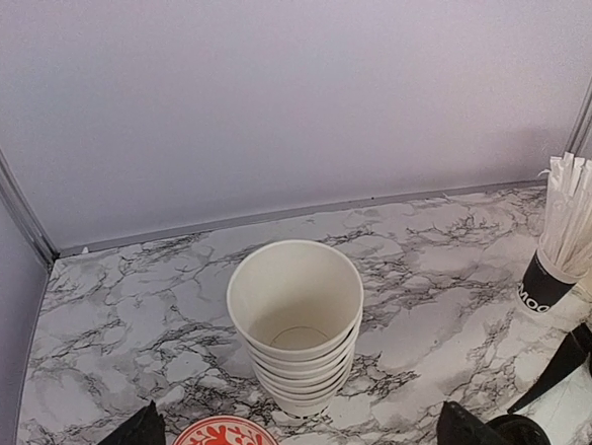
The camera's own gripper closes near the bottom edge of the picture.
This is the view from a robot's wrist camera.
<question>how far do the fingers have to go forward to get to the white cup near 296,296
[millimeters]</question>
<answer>175</answer>
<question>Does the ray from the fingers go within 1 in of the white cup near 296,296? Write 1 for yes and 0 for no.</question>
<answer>0</answer>
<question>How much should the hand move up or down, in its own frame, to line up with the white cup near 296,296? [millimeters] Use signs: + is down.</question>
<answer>63</answer>
